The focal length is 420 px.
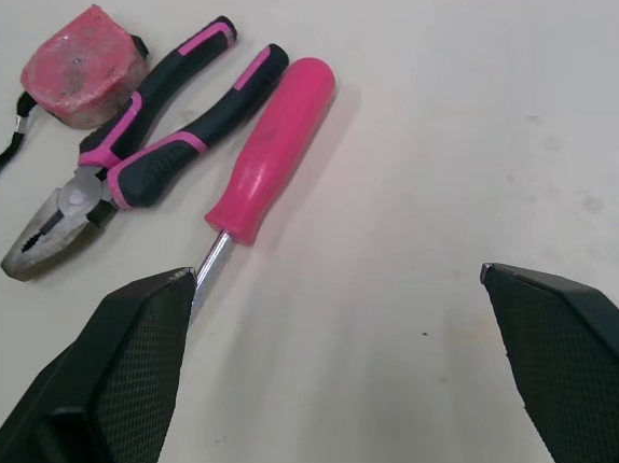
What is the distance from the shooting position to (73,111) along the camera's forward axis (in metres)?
0.198

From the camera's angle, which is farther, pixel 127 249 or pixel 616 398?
pixel 127 249

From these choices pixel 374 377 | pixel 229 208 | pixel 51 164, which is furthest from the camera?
pixel 51 164

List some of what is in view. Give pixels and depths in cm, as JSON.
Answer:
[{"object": "screwdriver", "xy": [269, 151], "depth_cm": 16.2}]

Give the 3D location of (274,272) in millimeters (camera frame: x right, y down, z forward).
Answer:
(-13, 16, 158)

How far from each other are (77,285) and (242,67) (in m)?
0.123

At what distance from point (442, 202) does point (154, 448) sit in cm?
12.5

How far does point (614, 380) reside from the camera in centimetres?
6.2

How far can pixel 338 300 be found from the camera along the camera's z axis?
0.493 ft

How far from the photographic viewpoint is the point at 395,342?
14.1 cm

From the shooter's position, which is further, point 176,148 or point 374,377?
point 176,148

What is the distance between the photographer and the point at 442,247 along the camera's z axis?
0.152 metres

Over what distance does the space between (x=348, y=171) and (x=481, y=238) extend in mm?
56

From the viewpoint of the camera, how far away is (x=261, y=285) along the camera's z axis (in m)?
0.157

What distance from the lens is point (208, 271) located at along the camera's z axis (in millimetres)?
160

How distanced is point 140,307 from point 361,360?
0.089 metres

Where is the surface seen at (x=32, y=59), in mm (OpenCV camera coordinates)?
(-140, -87, 210)

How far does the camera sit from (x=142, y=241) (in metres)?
0.172
